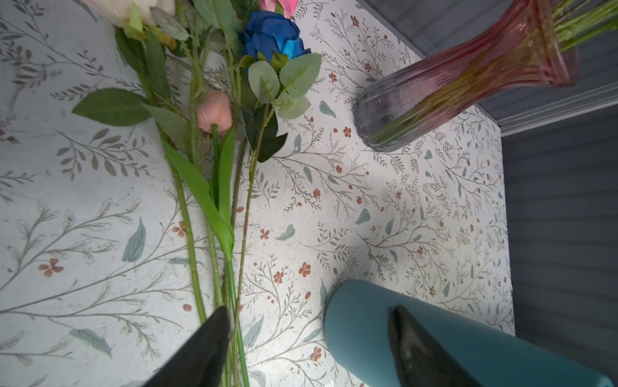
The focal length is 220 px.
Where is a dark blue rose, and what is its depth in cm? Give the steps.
Location: (271, 33)
Endpoints: (238, 39), (299, 32)
Apparent span = sqrt((299 - 238)**2 + (39 - 32)**2) = 61 px
Real span ~ 6.2 cm
Distance from the camera = focal length * real span / apparent span = 220 * 6.2 / 61 = 22.4 cm
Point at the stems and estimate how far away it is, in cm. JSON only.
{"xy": [188, 223], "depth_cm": 20.6}
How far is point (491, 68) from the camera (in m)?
0.208
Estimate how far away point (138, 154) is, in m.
0.198
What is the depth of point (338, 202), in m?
0.310
